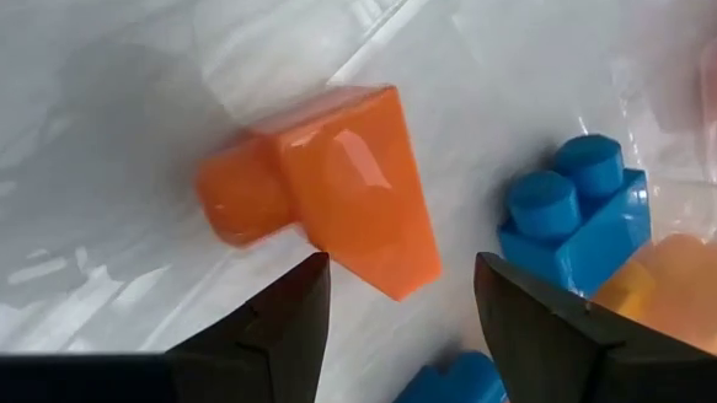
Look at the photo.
Distance between the blue block at pixel (577,226) and the surface at (311,6) please

approx 13.3 centimetres

Tell me how far into the scene the loose orange block at pixel (337,189) sits, measured from the camera.

Its depth is about 10.3 centimetres.

depth of the blue block at pixel (577,226)

It's 16.5 centimetres away.

Now find how far the loose orange block at pixel (337,189) is from the surface at (85,36).

7.4 centimetres or so.

Depth of the surface at (311,6) from the viewer?

About 12.5 centimetres.

What depth does the camera see the surface at (688,225) at?

The depth is 28.2 centimetres.

camera to the surface at (37,218) distance pls

Around 10.3 centimetres.

